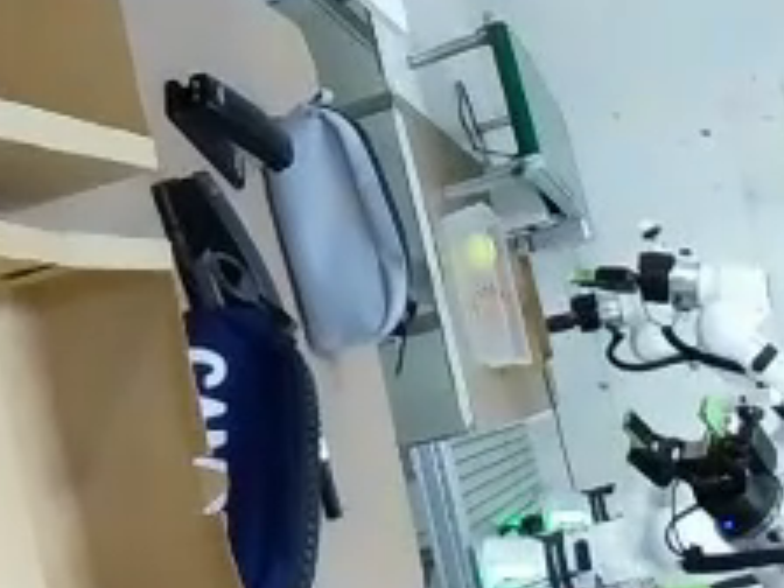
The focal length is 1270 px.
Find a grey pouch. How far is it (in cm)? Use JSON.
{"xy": [337, 218], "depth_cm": 115.9}
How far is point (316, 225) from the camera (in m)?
1.109
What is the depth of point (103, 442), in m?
0.657
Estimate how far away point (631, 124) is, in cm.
346.2
